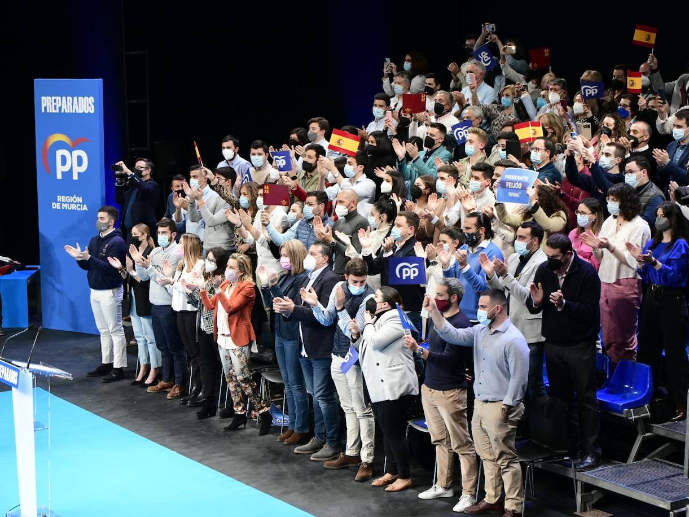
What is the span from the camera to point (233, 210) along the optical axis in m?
11.1

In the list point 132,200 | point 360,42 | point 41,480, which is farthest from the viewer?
point 360,42

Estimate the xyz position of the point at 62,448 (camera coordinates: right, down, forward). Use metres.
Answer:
(-2.65, 1.78, 9.65)

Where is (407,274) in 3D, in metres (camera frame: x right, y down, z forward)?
(0.50, 0.12, 8.14)

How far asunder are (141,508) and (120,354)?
3.96m

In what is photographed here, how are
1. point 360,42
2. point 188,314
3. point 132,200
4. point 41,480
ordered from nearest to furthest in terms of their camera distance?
point 41,480 → point 188,314 → point 132,200 → point 360,42

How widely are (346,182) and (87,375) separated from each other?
3.94 meters

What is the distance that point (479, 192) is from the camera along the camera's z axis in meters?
9.43

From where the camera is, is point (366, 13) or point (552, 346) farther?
point (366, 13)

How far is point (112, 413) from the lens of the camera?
10.7 meters

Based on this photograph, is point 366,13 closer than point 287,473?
No

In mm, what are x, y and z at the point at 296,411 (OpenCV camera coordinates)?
(-446, 1424, 9543)

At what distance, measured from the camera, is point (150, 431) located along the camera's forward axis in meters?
10.1

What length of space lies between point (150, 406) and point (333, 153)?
12.2 ft

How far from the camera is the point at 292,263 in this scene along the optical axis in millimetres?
9223

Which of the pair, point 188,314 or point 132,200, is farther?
point 132,200

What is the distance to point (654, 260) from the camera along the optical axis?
7868 mm

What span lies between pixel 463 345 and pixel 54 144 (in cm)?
822

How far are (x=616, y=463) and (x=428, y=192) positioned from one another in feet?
10.3

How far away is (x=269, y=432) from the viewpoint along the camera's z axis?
9.97 metres

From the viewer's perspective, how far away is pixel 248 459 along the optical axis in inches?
363

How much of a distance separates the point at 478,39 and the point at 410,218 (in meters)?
6.64

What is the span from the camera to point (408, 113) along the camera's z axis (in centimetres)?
1255
